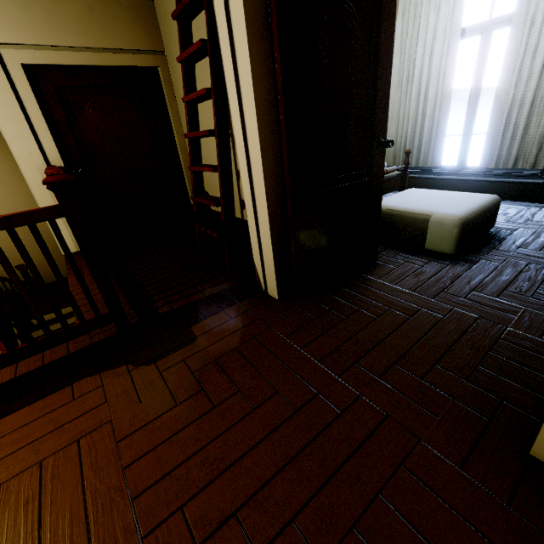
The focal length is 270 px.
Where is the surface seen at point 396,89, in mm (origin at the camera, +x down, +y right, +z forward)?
(-2752, 1880, 4105)

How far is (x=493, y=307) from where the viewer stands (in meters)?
1.77

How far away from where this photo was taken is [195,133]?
2.50 metres

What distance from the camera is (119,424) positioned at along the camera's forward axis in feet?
4.31

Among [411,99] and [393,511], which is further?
[411,99]

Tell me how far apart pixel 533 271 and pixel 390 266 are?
1.01m

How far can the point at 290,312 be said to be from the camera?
196cm

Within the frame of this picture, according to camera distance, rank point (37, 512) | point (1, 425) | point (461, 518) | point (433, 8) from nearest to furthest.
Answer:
1. point (461, 518)
2. point (37, 512)
3. point (1, 425)
4. point (433, 8)

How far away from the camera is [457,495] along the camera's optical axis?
930 mm

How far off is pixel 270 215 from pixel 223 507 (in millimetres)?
1505

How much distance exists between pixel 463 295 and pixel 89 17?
4805mm

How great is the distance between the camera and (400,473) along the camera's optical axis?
1.01 metres

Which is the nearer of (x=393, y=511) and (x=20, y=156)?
(x=393, y=511)

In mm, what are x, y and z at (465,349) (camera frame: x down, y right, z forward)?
(425, 1057, 1486)

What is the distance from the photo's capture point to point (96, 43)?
3242 millimetres

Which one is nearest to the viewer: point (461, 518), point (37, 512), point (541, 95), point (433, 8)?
point (461, 518)

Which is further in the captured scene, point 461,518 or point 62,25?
point 62,25

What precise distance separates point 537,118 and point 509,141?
304 millimetres

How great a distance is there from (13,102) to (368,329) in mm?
4292

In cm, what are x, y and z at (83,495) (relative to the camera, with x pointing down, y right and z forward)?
(87, -73, 106)

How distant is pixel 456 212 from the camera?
7.68ft

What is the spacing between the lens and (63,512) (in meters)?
1.01

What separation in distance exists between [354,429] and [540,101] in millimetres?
4096
